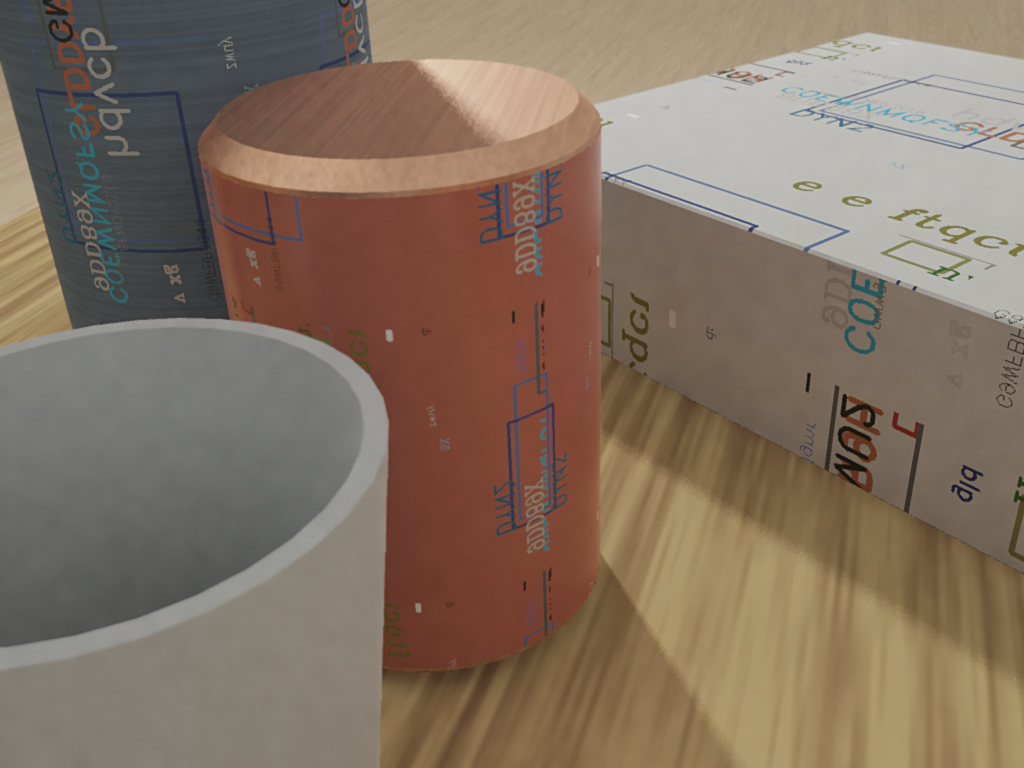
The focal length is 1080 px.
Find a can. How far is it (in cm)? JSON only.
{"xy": [446, 317], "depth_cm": 18.1}
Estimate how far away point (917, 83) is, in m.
0.387
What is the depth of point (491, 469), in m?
0.199
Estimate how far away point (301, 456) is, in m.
0.160
